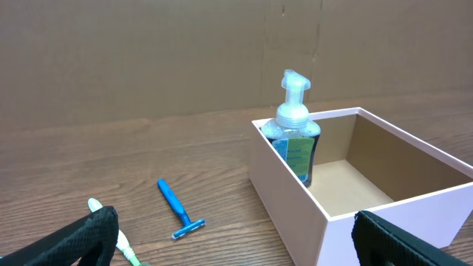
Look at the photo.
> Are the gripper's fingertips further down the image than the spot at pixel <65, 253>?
no
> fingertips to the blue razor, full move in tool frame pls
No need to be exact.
left by 6 centimeters / down by 16 centimeters / forward by 14 centimeters
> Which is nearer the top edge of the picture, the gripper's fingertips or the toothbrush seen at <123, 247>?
the gripper's fingertips
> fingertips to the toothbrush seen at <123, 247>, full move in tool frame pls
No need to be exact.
left by 13 centimeters / down by 16 centimeters / forward by 11 centimeters
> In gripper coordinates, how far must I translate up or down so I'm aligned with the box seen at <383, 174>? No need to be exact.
down by 14 centimeters
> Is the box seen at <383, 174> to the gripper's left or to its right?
right
